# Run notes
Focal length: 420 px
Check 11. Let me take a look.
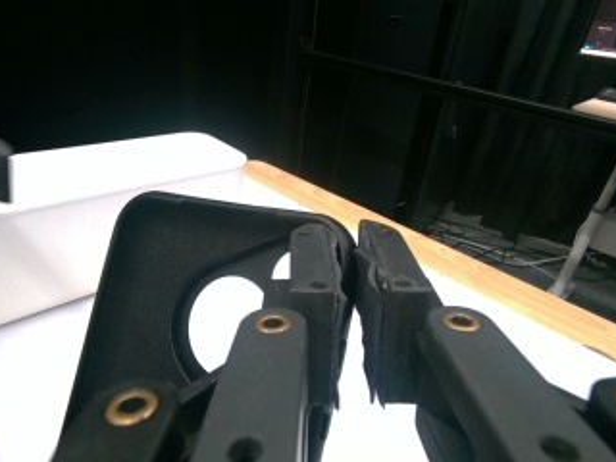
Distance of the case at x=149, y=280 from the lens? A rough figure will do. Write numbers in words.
One hundred four millimetres.
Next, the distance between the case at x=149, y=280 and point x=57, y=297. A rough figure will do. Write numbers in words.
Two hundred sixty-four millimetres.
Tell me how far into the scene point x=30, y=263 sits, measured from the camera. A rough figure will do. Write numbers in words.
Two hundred eighty-eight millimetres.
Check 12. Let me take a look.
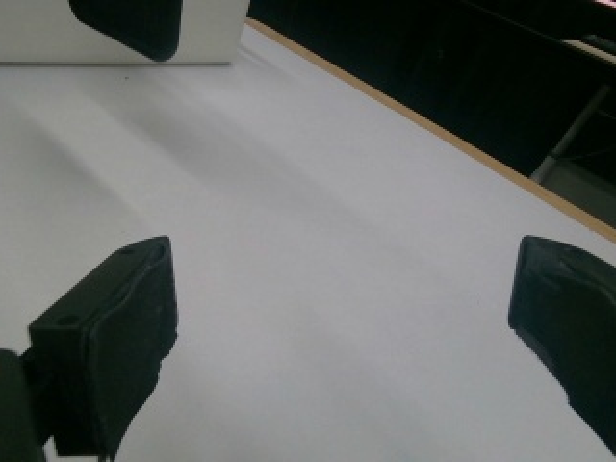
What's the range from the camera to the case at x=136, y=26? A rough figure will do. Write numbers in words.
One hundred ninety-nine millimetres.
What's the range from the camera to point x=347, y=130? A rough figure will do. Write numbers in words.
Four hundred one millimetres.
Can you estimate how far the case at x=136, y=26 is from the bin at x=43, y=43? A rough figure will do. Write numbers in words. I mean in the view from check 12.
One hundred sixty-two millimetres.
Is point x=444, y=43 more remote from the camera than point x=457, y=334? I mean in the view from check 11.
Yes.
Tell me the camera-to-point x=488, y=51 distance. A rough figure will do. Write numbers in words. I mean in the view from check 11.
One thousand six hundred seventy-nine millimetres.
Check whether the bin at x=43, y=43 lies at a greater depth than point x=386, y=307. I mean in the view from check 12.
Yes.
